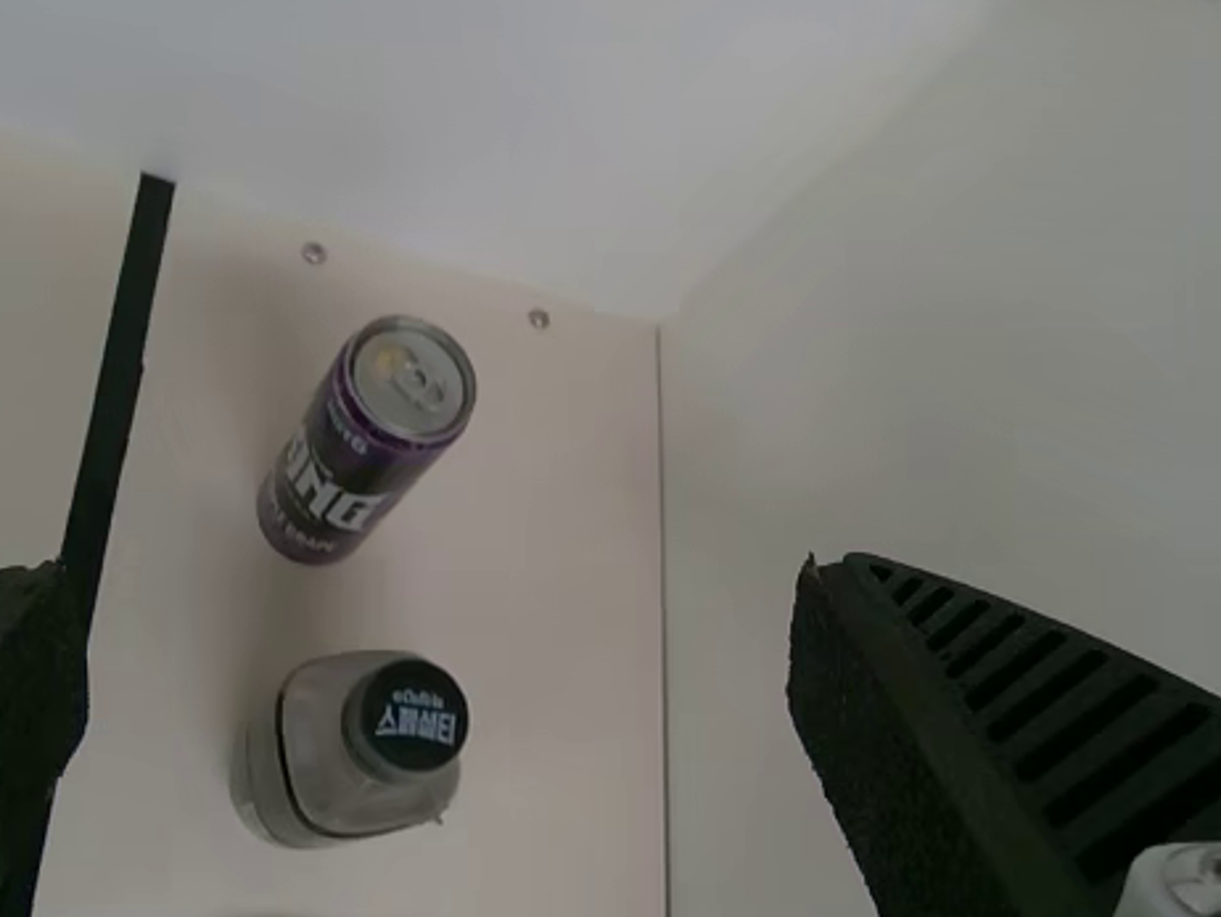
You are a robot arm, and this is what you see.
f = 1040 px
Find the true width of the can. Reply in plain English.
About 53 millimeters, judging by the image.
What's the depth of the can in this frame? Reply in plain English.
The can sits about 398 millimeters away.
